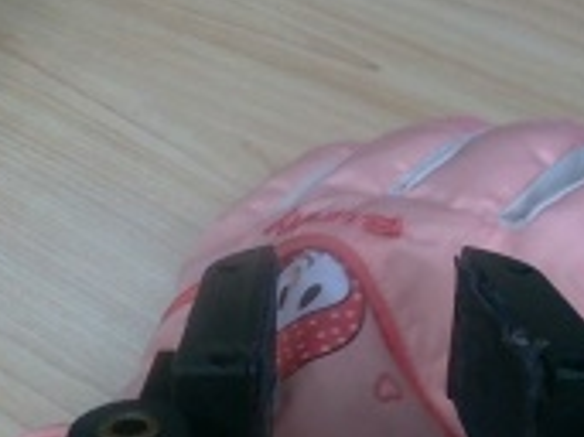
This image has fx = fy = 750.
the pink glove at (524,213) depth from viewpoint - 5.4 in
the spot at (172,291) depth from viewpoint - 8.8 in
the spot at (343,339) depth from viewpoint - 4.5 in
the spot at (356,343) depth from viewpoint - 4.5 in
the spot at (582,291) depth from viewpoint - 4.4 in
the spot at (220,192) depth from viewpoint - 9.7 in
